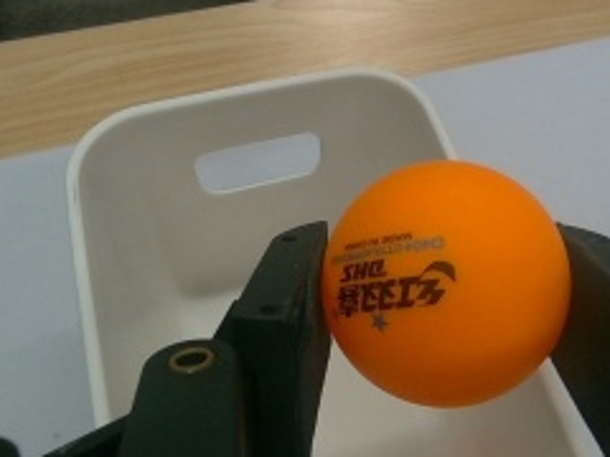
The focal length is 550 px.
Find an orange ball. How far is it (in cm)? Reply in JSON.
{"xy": [446, 283], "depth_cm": 7.9}
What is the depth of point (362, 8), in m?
0.346
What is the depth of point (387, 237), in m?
0.083
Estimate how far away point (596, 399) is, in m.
0.083
